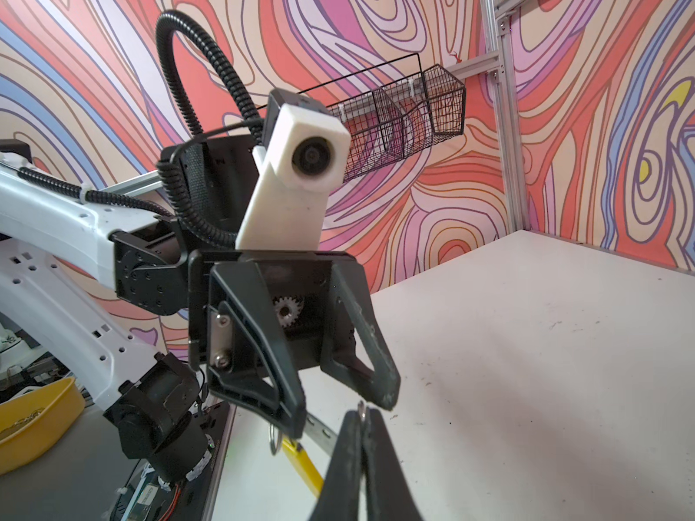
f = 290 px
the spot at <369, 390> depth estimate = 136 millimeters
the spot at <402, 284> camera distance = 677 millimeters
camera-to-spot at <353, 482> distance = 64 millimeters
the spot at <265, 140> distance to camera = 146 millimeters
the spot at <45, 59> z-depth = 514 millimeters
